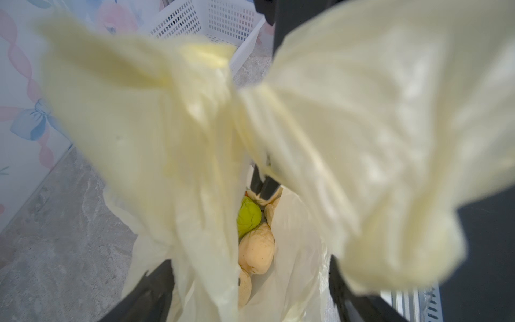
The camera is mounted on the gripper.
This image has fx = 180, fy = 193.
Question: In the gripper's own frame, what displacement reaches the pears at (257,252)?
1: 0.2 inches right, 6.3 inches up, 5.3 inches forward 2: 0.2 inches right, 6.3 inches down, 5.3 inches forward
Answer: 2: 0.2 inches right, 6.3 inches down, 5.3 inches forward

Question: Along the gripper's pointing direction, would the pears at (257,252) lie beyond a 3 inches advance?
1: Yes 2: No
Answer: 1: Yes

